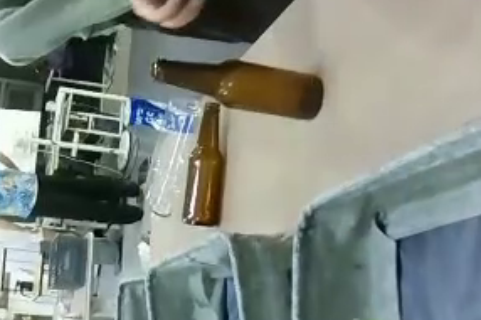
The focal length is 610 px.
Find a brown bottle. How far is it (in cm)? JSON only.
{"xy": [253, 88], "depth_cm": 64.4}
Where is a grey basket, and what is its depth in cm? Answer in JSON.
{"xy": [185, 283], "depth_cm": 83.0}
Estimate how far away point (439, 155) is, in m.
0.365
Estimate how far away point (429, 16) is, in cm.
49.5
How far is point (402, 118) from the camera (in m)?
0.523
